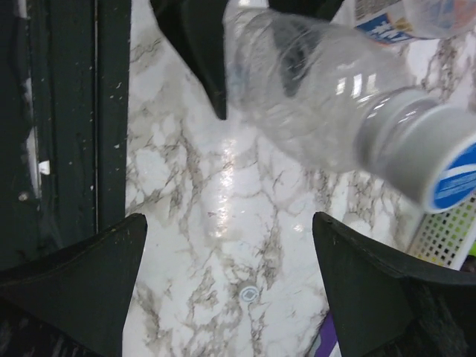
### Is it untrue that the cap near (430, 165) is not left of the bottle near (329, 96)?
no

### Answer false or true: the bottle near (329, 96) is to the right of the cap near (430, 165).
false

